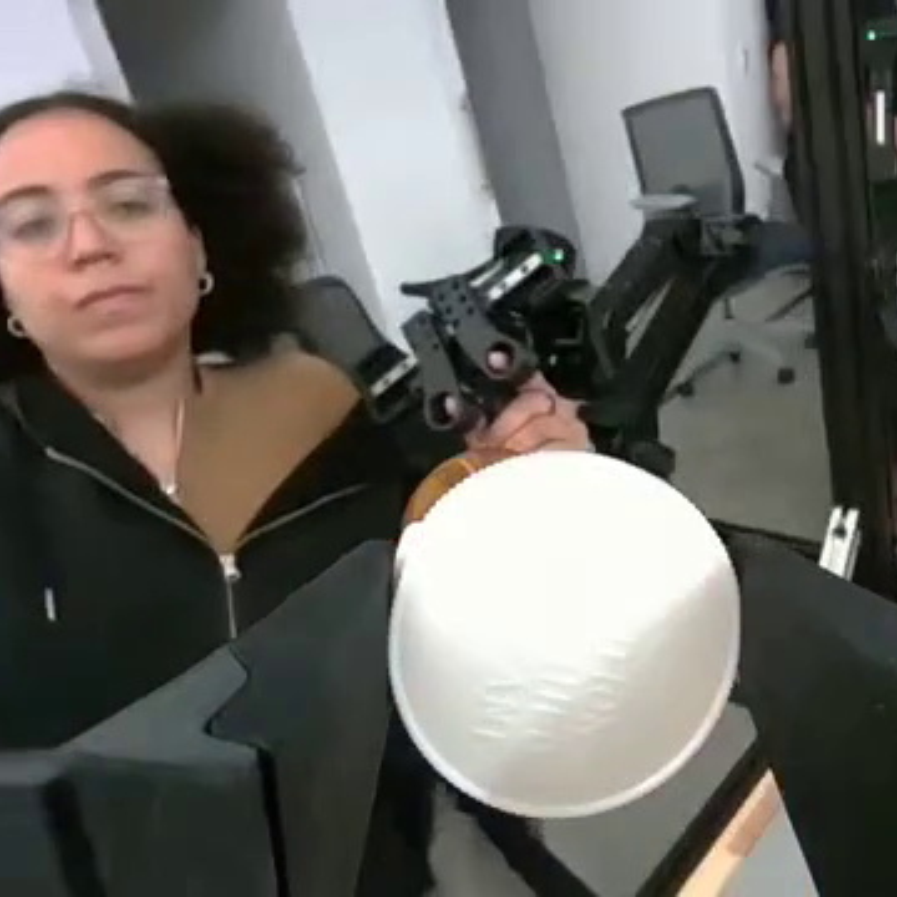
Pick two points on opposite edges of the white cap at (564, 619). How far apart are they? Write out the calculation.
Actual size ~ 4.6 cm
Opposite edges: (564, 452), (564, 816)
Size in the image = 816 - 452 = 364 px
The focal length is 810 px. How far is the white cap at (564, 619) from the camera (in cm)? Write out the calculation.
Depth = focal length * actual size / size in the image = 810 * 4.6 / 364 = 10.2 cm
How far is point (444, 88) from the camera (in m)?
3.232
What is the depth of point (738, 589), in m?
0.101
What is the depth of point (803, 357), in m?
2.886
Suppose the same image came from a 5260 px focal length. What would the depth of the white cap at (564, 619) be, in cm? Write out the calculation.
Depth = focal length * actual size / size in the image = 5260 * 4.6 / 364 = 66.5 cm
